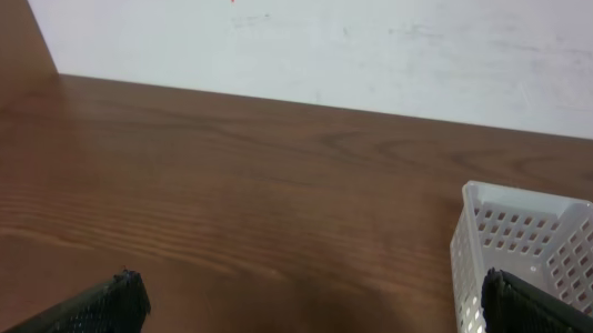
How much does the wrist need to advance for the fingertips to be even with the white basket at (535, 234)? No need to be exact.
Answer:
239 mm.
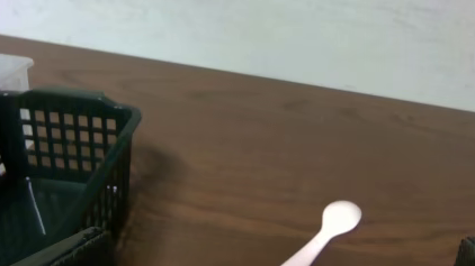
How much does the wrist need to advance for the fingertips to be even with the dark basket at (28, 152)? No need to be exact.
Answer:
213 mm.
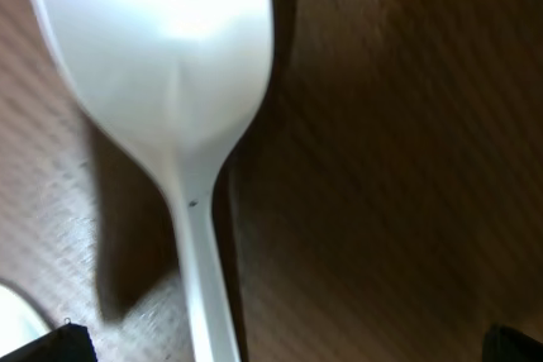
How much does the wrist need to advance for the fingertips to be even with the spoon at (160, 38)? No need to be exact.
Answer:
9 mm.
